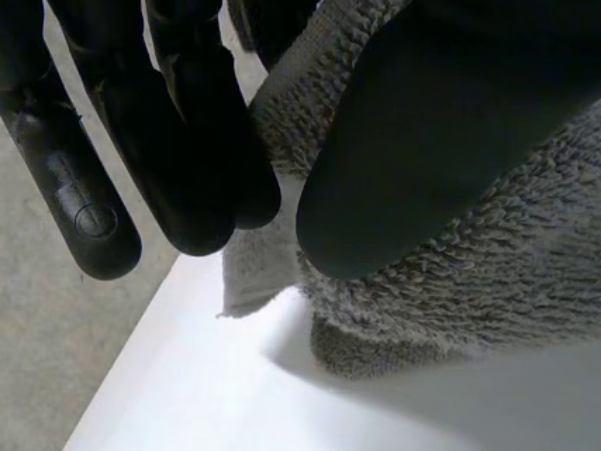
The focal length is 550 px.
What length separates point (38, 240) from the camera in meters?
0.701

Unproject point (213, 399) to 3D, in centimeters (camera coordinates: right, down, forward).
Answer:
(-7.3, 14.5, 44.7)

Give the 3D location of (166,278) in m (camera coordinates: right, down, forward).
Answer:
(-0.190, 0.075, 0.770)

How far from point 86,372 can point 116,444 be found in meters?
0.198

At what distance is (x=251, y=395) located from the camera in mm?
405

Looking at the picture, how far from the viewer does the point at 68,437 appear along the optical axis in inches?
28.36

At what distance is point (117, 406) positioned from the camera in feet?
2.065

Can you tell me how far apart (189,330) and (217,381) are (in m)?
0.130

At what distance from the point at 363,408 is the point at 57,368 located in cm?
55.6

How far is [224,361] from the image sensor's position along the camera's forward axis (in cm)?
47.1

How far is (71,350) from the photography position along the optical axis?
72.2 centimetres

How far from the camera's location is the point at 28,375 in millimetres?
698

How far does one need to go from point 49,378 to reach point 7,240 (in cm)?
19.3

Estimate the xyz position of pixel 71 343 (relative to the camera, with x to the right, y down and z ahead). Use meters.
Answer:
(-0.312, 0.160, 0.722)

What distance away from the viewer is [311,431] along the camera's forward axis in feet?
1.071

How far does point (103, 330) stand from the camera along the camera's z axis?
741mm
